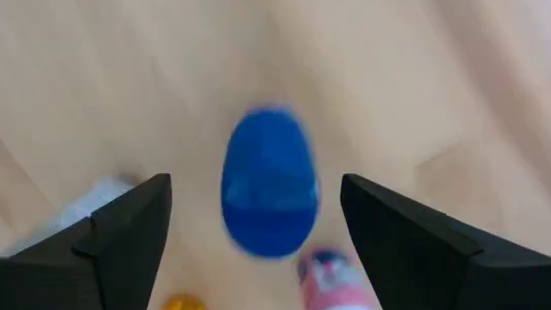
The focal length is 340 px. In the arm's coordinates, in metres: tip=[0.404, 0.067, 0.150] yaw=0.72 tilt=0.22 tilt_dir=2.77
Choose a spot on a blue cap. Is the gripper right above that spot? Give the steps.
Blue cap: pixel (269, 194)
Spot straight below the gripper: (262, 163)
Error right in the image: about 0.004 m
Error up in the image: about -0.011 m
Image right, in the arm's axes = (cos(yaw), sin(yaw)) = (cos(0.72), sin(0.72)) = (0.752, 0.659)
Image up, in the arm's axes = (-sin(yaw), cos(yaw)) = (-0.659, 0.752)
Move = error right * image right + error up * image up = 0.004 * (0.752, 0.659) + (-0.011) * (-0.659, 0.752) = (0.010, -0.006) m
Goal = tip + move = (0.404, 0.067) + (0.010, -0.006) = (0.414, 0.061) m
Length of the move = sqrt(0.010^2 + (-0.006)^2) = 0.012 m
Lined up (within 0.02 m)? 0.012 < 0.02, so yes
